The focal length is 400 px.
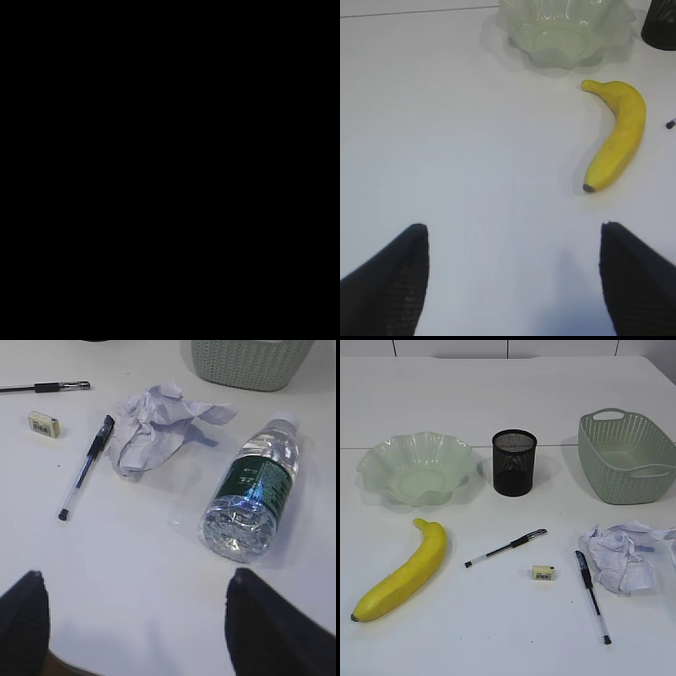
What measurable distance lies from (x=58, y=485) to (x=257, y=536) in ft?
0.670

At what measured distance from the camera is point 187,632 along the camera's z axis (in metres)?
0.332

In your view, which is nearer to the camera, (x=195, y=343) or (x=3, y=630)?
(x=3, y=630)

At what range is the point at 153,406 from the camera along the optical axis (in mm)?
392

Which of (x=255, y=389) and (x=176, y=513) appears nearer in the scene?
(x=176, y=513)

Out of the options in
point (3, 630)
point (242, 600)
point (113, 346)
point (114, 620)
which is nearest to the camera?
point (3, 630)

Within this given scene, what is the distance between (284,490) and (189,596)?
12.5cm

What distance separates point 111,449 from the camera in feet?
1.374

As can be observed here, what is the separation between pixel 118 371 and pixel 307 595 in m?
0.359

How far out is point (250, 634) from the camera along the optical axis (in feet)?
0.332

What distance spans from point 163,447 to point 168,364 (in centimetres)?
16.7

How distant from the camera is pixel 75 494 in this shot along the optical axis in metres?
0.403

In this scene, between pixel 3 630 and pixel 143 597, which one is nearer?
pixel 3 630

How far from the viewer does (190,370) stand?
0.543 m

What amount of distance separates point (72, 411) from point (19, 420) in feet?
0.206

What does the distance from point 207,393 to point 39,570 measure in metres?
0.309

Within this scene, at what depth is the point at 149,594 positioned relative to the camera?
348 millimetres

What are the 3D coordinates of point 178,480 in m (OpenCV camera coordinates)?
(0.011, -0.030, 0.427)

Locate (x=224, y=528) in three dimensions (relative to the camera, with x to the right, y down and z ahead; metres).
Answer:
(0.047, 0.017, 0.345)

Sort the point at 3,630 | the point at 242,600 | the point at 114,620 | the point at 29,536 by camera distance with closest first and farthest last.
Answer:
1. the point at 3,630
2. the point at 242,600
3. the point at 114,620
4. the point at 29,536

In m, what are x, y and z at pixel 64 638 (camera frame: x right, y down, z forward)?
(-0.082, 0.104, 0.319)

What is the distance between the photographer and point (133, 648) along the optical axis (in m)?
0.320

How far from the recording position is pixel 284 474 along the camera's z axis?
37.2 cm
